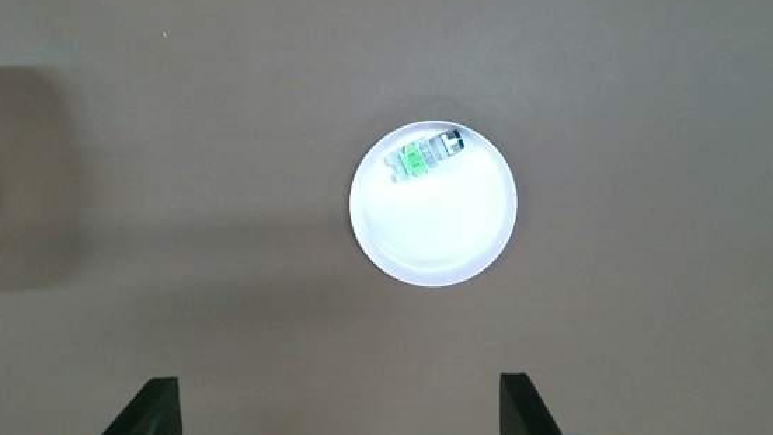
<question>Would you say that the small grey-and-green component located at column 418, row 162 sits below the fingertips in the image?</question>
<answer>no</answer>
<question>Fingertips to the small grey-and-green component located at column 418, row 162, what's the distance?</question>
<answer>42.8 centimetres</answer>
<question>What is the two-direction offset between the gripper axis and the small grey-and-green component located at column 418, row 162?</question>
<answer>right by 6.0 centimetres; up by 3.8 centimetres</answer>
